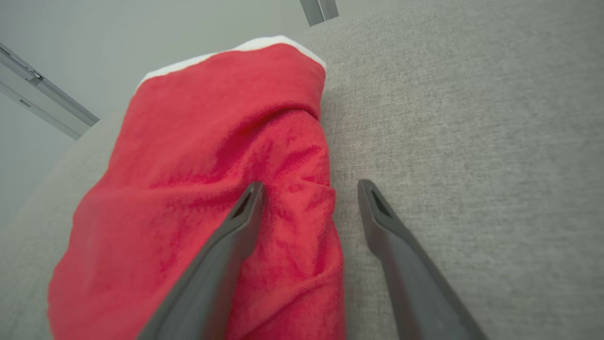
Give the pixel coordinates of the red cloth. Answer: 212,141
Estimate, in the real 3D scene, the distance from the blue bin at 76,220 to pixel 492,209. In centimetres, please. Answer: no blue bin visible
